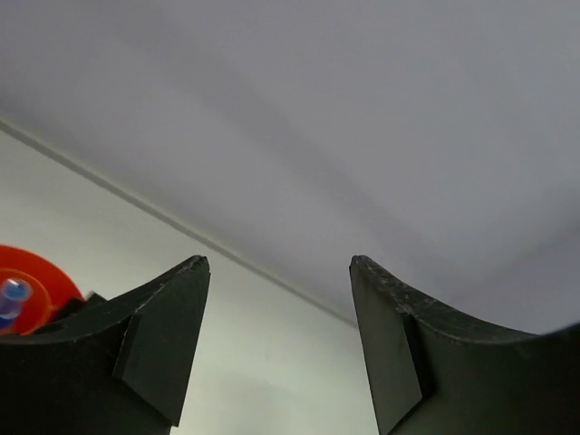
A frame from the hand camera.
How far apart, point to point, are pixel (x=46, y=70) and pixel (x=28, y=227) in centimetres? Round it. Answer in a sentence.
It comes to 24 cm.
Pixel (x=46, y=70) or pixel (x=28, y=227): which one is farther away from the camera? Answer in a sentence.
That's pixel (x=46, y=70).
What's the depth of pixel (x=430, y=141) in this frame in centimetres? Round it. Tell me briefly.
Roughly 67 cm from the viewpoint.
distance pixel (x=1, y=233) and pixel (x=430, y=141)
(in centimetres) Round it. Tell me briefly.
~68 cm
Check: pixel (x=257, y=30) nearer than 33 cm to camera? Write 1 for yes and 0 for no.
0
